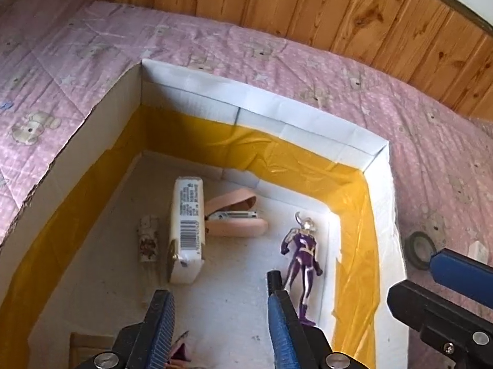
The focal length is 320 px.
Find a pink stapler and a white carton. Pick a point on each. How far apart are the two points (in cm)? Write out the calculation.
Pink stapler: at (236, 217), depth ≈ 29.1 cm
White carton: at (187, 230), depth ≈ 23.9 cm
Gap in the image plane ≈ 4.0 cm
Depth gap = 29.1 - 23.9 = 5.2 cm
Total distance = √(gap in the image plane² + depth gap²) = √(4.0² + 5.2²) = 6.6 cm
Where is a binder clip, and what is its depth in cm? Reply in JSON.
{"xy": [181, 354], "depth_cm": 24.0}
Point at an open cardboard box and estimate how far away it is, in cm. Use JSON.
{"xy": [260, 94], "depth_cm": 23.8}
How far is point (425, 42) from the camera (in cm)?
46.2
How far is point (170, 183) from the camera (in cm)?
31.9
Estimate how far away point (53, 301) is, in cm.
21.9
